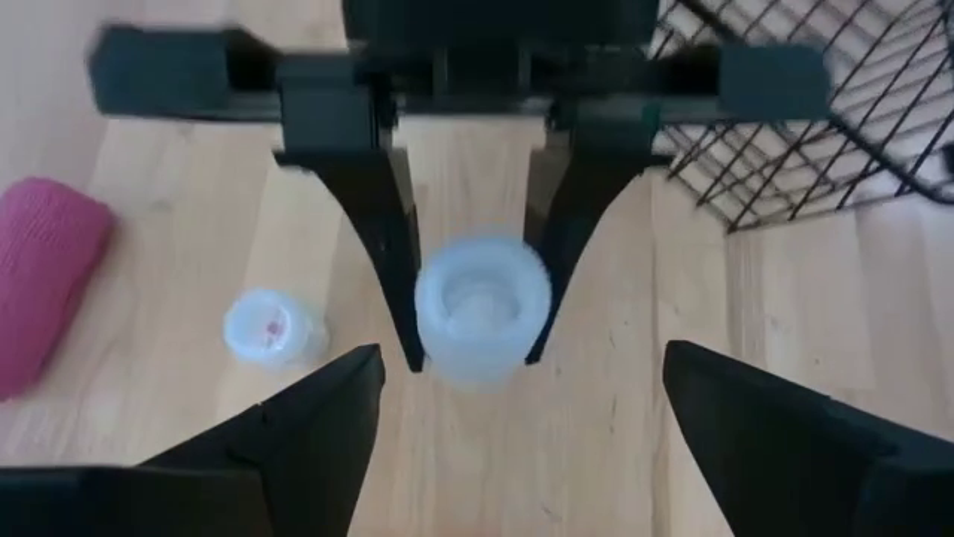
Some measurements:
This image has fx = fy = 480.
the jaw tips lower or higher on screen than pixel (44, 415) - Higher
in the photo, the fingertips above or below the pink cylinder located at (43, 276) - Below
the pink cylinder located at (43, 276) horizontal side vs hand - Left
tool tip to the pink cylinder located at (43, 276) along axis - 0.12 meters
